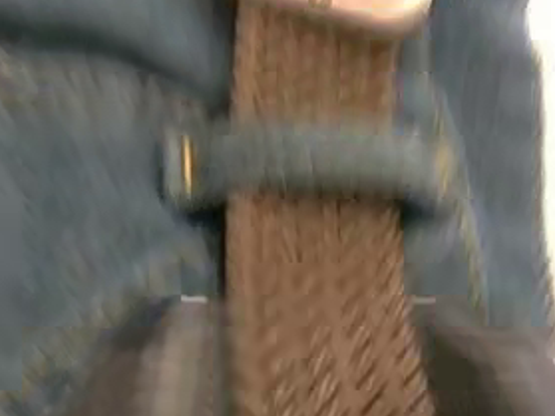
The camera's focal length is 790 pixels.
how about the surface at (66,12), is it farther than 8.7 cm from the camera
Yes.
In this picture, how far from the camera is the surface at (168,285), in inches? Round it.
4 in.
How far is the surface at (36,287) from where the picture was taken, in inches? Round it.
4 in.
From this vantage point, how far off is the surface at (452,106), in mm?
143 mm.
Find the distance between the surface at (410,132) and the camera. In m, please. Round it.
0.13 m.
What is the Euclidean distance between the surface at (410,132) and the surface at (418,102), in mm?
10 mm.
